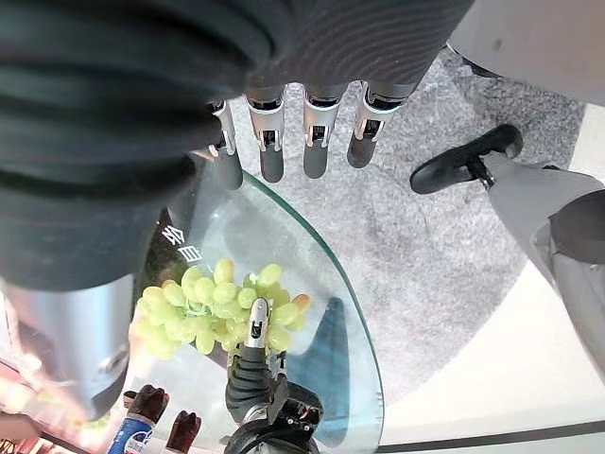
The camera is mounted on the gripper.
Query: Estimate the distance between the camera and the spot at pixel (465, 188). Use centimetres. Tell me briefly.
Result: Maybe 63.6 centimeters.
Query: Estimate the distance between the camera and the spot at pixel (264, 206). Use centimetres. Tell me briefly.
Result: Maybe 27.9 centimeters.
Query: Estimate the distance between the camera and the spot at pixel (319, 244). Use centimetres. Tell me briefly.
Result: Maybe 29.2 centimeters.
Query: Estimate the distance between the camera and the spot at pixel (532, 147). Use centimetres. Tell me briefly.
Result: Maybe 56.2 centimeters.
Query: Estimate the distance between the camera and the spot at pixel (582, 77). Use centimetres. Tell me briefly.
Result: Maybe 11.7 centimeters.
